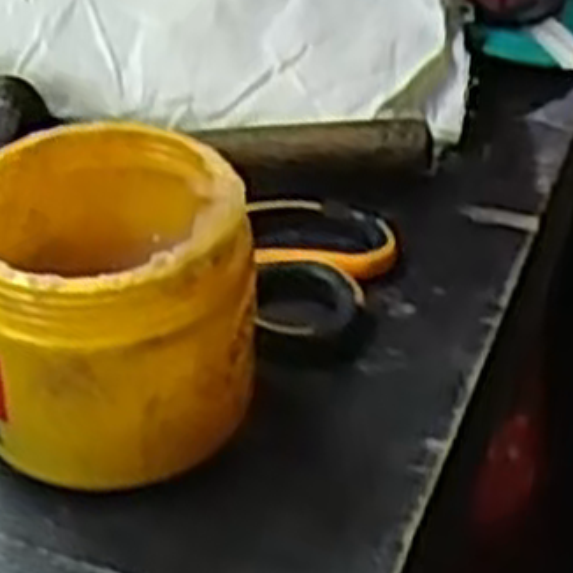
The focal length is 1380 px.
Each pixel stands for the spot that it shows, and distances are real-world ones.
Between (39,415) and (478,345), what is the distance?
0.165m

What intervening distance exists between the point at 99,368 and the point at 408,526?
0.109 meters

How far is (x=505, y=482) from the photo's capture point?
87.1 cm

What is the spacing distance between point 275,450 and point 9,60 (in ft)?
0.773

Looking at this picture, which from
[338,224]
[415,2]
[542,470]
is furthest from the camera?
[542,470]

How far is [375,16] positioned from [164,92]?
101 millimetres

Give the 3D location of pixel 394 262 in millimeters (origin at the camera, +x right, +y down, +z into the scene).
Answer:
(41, -9, 522)

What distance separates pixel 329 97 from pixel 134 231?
140mm

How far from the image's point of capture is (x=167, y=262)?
15.49 inches

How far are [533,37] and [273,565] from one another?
32.7cm

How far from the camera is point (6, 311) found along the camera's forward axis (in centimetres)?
39.4

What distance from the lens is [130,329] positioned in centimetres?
39.4

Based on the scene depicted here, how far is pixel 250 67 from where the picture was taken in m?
0.595

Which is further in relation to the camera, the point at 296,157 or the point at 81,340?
the point at 296,157

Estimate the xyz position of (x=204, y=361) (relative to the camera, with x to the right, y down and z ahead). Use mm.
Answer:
(-25, 23, 417)

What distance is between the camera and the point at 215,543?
16.61 inches

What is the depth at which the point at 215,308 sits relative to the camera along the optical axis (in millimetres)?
408

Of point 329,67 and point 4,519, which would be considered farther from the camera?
point 329,67

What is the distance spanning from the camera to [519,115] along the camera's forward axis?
609 millimetres

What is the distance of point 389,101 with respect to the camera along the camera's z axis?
1.887ft

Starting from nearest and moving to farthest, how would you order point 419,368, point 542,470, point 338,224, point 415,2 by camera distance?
point 419,368
point 338,224
point 415,2
point 542,470

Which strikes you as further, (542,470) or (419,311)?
(542,470)

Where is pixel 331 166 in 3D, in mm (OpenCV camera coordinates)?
(18, -49, 560)
